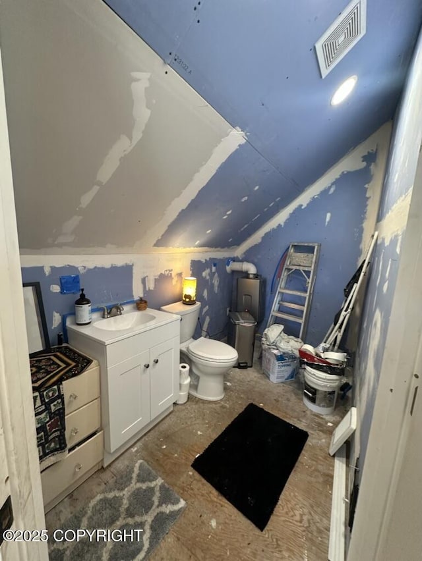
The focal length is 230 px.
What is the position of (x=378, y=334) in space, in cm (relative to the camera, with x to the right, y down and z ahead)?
(85, 27, 115)

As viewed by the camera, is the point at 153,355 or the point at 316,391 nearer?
the point at 153,355

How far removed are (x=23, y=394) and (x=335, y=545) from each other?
1516 mm

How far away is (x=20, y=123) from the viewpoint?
0.77 metres

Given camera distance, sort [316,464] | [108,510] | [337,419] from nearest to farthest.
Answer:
[108,510]
[316,464]
[337,419]

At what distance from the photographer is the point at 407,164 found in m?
1.06

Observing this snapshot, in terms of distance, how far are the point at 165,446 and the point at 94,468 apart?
0.43 meters

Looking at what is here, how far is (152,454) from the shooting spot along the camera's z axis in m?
1.48

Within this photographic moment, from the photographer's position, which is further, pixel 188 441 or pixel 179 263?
pixel 179 263

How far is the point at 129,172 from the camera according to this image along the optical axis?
3.75 feet

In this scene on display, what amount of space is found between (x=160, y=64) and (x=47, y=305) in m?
1.36

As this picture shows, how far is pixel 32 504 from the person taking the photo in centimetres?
46

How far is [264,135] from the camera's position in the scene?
136 cm

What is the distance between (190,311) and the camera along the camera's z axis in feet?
6.88

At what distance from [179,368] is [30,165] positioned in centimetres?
155

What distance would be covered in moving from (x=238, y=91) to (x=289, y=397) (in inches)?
90.3

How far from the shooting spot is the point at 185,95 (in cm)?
95

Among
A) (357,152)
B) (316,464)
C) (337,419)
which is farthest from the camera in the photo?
(357,152)

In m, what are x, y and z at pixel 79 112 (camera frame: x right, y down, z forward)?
(-0.48, -0.62, 0.83)

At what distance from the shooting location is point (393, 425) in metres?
0.42

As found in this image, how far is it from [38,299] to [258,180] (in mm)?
1714

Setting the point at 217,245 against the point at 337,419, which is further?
the point at 217,245

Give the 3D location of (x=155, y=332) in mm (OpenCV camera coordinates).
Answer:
(-378, 351, 1536)
